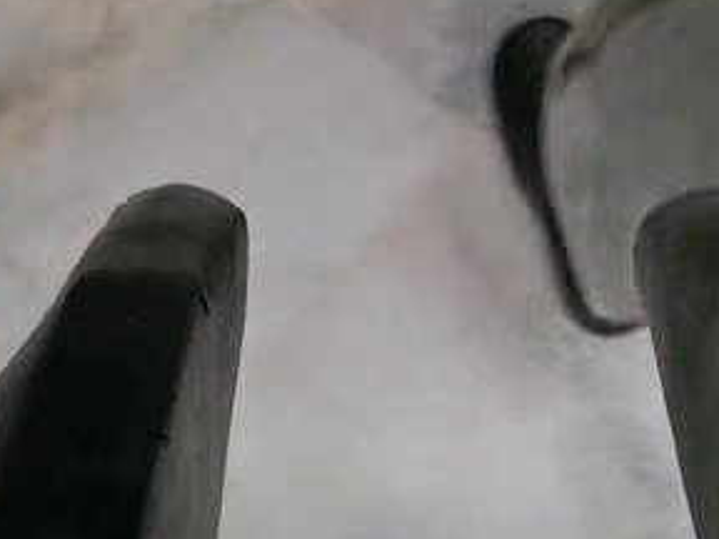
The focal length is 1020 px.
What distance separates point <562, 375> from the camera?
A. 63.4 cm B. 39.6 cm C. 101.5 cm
A.
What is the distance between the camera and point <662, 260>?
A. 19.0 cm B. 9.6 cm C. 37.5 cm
B.
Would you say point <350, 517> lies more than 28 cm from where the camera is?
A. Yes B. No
A.
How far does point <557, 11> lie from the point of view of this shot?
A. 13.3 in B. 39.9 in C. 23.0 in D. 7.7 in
C.
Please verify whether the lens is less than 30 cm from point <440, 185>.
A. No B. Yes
A.
